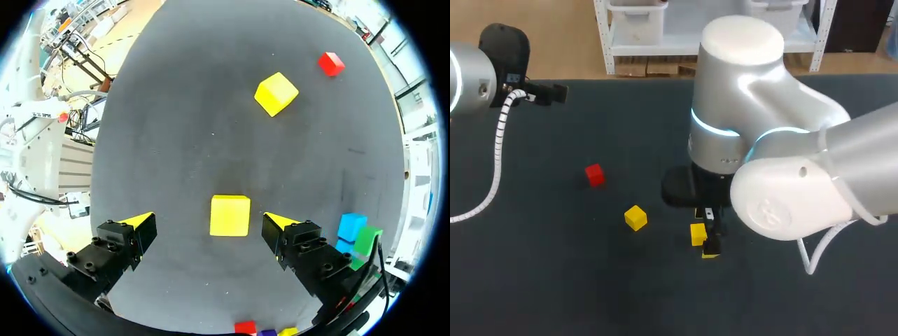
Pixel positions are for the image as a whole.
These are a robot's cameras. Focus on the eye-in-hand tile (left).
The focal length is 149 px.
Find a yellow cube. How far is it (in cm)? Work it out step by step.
Location: (230, 215)
Edges: (209, 215), (249, 216)
Size in the image = sqrt((249 - 209)^2 + (216 - 215)^2) = 40 px
Actual size: about 2.9 cm
Depth = focal length * actual size / size in the image = 149 * 2.9 / 40 = 10.8 cm
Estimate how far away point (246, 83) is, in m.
0.14
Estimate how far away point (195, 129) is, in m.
0.14
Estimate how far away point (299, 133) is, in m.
0.14
